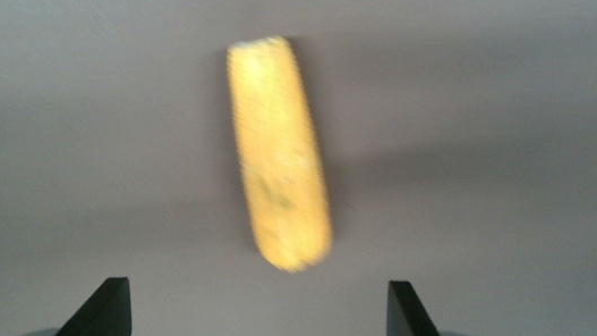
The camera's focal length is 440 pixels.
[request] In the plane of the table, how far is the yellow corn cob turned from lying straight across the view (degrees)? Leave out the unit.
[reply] 80
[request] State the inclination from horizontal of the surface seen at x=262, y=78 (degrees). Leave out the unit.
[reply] 10
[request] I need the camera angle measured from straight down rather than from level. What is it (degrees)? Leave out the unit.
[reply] 21
